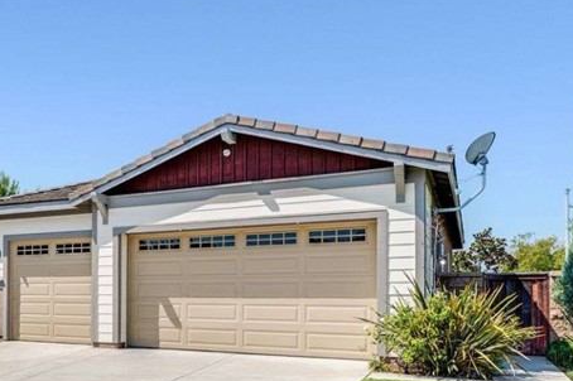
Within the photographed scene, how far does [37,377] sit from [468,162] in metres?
9.52

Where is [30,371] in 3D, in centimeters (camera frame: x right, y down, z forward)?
(-459, 327, 1062)

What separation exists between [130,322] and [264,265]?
3.38 metres

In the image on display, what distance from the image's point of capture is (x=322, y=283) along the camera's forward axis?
1207cm

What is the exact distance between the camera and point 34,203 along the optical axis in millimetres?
14027

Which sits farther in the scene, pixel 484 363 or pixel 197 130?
pixel 197 130

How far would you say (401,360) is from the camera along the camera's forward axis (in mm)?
10703

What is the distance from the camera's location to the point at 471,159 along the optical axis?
548 inches

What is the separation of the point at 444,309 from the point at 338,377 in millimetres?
1994

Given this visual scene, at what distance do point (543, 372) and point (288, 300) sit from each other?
14.5 feet

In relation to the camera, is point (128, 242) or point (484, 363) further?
point (128, 242)

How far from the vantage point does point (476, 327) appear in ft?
34.3

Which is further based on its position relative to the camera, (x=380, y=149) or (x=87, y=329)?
(x=87, y=329)

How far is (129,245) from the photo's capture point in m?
13.4

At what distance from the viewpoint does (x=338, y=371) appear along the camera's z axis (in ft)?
34.9

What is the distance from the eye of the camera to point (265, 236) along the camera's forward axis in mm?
12511

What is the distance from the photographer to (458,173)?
13.4 m

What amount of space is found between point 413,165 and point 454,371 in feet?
11.4

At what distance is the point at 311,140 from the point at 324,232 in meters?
1.77

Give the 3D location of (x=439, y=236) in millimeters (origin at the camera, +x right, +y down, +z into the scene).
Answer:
(3643, 1149, 16244)

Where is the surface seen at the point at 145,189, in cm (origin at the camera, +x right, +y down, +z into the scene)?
(-308, -1, 1330)
